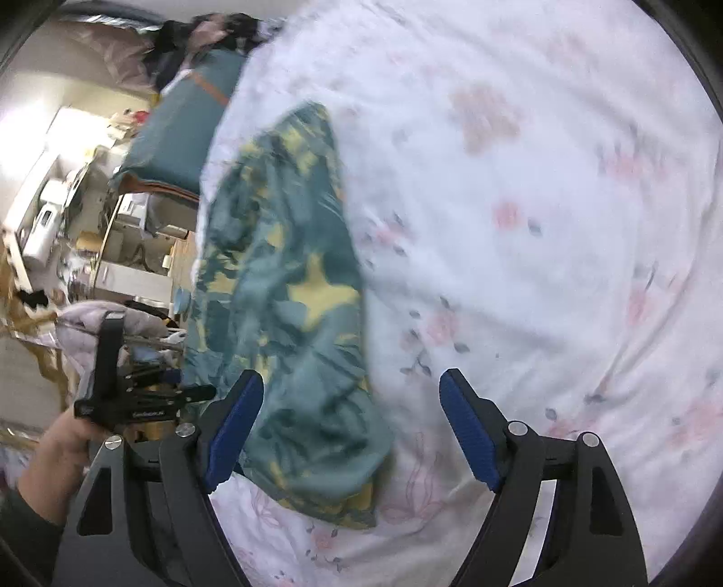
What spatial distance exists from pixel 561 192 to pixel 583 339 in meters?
0.082

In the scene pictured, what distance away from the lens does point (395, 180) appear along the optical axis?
0.642ft

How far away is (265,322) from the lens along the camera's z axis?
21.9cm

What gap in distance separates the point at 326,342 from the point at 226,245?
7.71 inches

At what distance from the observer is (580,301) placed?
0.332 ft

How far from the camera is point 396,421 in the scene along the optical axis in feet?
0.505

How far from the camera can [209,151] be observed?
1.645 feet

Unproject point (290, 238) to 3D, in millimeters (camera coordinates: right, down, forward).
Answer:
(-49, -52, 224)

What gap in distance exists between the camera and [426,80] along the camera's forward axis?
192 mm

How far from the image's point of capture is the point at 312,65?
0.347m

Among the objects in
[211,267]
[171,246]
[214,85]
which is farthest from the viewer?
[171,246]

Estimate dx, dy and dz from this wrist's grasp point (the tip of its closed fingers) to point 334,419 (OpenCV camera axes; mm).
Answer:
(-10, 35, 28)

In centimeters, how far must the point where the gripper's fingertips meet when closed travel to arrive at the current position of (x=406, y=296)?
6.5

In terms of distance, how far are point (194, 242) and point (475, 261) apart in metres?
2.458

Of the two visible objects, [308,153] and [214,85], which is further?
[214,85]

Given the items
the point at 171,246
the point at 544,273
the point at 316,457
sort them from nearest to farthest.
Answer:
the point at 544,273 → the point at 316,457 → the point at 171,246

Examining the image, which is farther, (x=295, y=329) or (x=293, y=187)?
(x=293, y=187)

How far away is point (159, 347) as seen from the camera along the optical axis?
4.066 feet

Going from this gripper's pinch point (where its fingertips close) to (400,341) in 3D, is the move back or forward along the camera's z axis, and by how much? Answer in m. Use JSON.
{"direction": "forward", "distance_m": 0.036}

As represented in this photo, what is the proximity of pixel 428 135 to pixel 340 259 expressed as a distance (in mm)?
121

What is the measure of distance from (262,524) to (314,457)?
0.141 m

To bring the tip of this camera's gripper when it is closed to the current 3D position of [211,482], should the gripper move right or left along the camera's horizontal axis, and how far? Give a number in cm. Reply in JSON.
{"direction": "left", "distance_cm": 3.8}

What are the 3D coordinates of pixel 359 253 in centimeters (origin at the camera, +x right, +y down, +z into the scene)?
(0.7, -3.4, 20.2)

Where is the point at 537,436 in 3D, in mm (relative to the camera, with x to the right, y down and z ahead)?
(56, 41, 62)

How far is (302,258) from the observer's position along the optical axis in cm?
20.9

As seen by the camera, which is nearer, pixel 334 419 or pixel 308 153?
pixel 334 419

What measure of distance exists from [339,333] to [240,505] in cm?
22.9
